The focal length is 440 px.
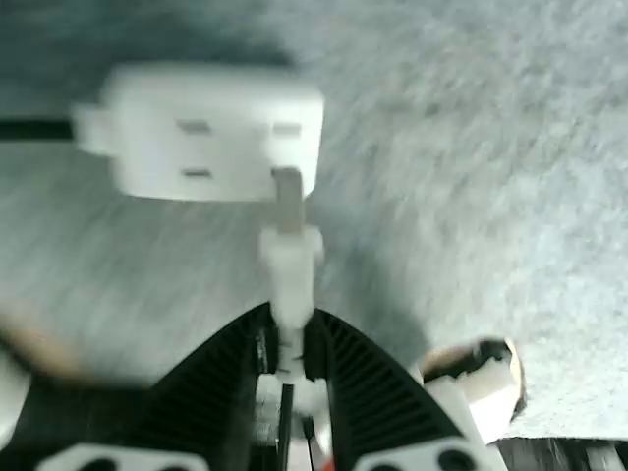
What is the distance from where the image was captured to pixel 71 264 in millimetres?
131

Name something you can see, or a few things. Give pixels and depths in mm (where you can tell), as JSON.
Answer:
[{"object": "socket", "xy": [211, 132], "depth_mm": 99}, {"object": "plug", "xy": [290, 263]}]

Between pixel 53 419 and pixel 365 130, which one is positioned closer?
pixel 365 130

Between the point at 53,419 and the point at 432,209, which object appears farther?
the point at 53,419

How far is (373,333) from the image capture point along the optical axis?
7.08 inches

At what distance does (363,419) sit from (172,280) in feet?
0.27

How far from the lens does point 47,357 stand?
157 mm

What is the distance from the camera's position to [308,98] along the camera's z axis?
9.9 cm

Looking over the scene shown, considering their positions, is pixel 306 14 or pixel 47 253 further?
pixel 47 253

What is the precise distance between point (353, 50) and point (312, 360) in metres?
0.08

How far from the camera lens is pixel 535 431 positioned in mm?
282

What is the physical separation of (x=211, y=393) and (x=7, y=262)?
0.256 ft

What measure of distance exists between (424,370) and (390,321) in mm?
47

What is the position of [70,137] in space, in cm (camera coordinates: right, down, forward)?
(-5.8, -2.3, 10.7)

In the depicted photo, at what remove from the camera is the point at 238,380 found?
0.318 feet

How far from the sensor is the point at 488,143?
0.13 m

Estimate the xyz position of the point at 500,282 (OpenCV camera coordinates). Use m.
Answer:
(0.073, 0.018, 0.171)

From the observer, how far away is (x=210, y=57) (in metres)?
0.10
